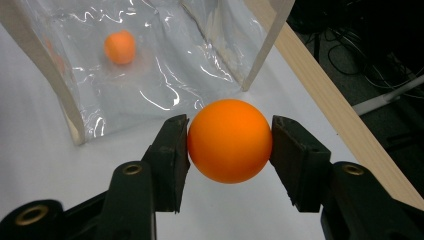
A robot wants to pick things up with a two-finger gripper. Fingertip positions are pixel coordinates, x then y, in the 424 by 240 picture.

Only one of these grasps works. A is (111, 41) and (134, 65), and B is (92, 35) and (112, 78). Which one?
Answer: A

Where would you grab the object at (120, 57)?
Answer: [[100, 47], [141, 55]]

